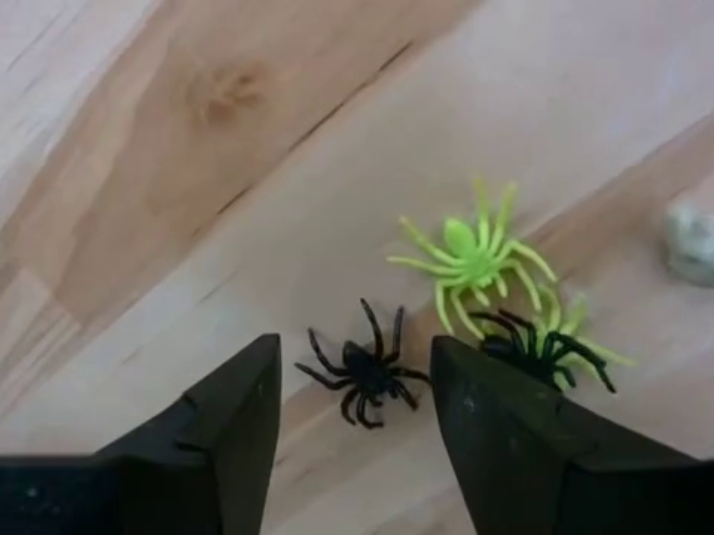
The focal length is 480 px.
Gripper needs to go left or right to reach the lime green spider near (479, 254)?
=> right
